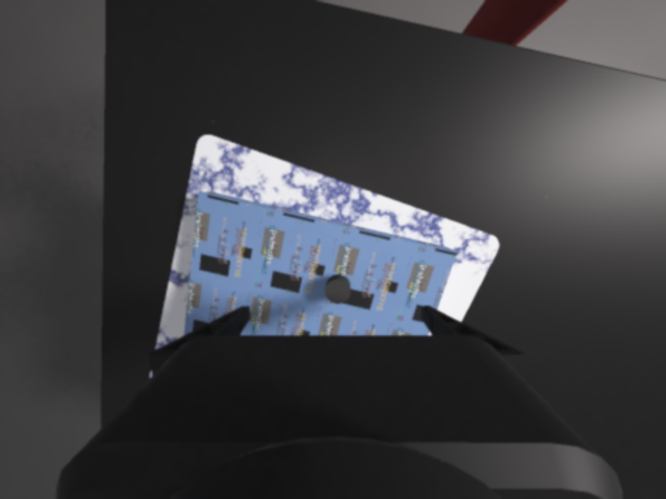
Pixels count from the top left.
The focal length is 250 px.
The cap at (337, 289) sits 18.9 centimeters from the camera.
From the camera's viewpoint, the farther of point (25, 394) and point (331, 107) is point (25, 394).
From the lens, the book at (299, 268) is about 20.2 centimeters away.
